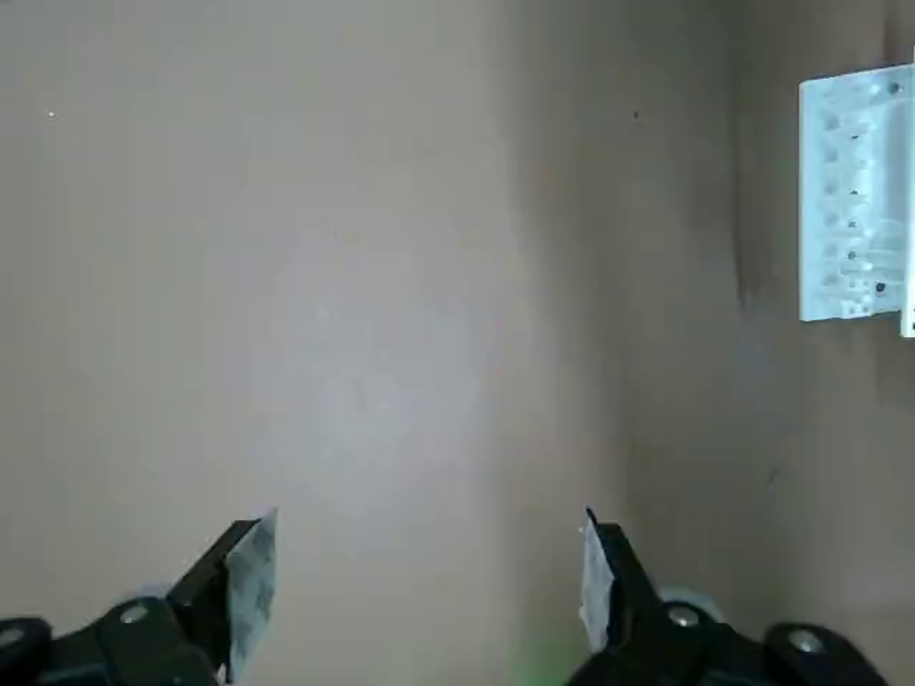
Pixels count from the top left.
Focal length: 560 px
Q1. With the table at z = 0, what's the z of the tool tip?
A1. I'd estimate 16.0 in.

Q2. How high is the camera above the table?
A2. It's 21.5 in up.

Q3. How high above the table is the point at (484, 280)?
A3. It's 0.0 in up.

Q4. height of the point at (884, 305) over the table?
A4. It's 0.7 in up.

